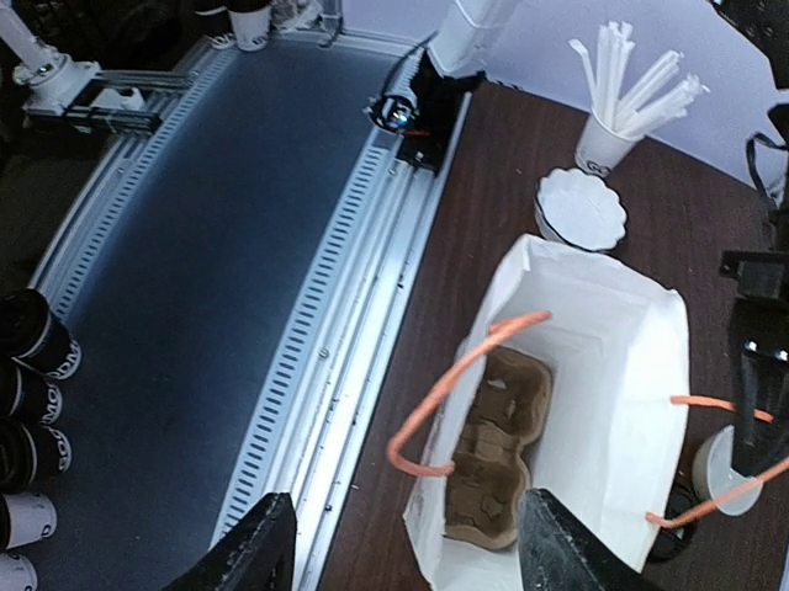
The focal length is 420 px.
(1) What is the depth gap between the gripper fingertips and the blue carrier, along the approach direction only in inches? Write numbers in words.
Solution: Not in the image
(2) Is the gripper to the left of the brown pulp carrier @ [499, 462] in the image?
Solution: Yes
